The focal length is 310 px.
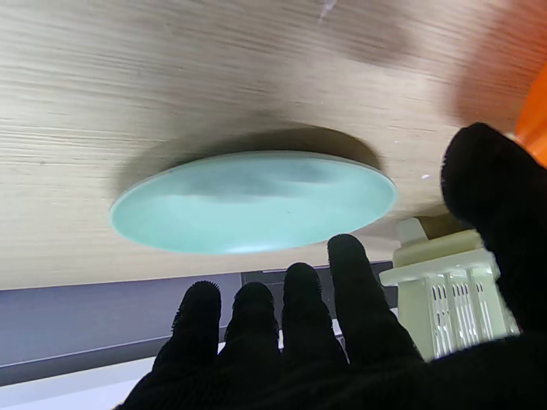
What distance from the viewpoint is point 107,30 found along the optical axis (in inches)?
3.72

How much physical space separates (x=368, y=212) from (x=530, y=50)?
13.7 centimetres

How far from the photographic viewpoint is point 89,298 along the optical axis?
47.5cm

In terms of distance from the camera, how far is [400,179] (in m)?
0.217

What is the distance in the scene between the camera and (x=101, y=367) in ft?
1.491

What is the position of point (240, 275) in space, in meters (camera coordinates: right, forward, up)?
(-0.056, 0.543, -0.121)

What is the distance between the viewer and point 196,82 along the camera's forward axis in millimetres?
117

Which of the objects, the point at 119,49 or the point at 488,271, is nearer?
the point at 119,49

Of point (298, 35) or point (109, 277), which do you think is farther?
point (109, 277)

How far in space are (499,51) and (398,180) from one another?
0.114 meters

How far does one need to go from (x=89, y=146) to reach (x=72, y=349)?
429 mm

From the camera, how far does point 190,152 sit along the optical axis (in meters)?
0.161

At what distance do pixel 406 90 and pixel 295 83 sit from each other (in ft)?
0.163

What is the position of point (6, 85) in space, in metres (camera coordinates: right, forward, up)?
(-0.091, 0.111, 0.041)

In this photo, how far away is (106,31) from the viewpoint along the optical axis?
0.095 m

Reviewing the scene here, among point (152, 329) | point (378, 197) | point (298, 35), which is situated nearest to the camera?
point (298, 35)

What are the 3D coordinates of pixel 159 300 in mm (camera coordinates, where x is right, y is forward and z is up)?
(-180, 509, -153)

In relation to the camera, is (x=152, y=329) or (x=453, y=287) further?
(x=152, y=329)

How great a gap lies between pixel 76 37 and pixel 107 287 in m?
0.467

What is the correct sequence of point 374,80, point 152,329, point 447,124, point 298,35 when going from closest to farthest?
1. point 298,35
2. point 374,80
3. point 447,124
4. point 152,329

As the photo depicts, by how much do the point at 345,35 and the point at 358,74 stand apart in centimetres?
2.1

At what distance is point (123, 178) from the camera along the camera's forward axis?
17.7 cm

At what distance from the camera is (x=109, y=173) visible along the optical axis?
17.1 cm
